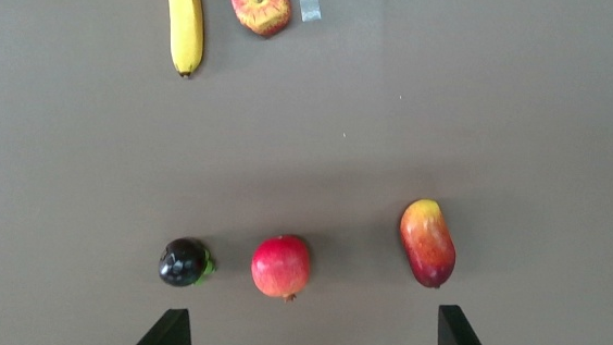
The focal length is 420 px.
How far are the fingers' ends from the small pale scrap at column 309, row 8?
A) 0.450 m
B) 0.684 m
A
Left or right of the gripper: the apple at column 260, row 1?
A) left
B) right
A
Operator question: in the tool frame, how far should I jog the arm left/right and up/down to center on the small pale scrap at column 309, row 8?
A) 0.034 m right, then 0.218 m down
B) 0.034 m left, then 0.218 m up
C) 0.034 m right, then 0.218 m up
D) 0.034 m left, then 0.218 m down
B
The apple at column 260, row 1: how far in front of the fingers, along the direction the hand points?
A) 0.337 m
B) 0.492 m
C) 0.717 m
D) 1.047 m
A
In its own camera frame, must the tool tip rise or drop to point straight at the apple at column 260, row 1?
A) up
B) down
A
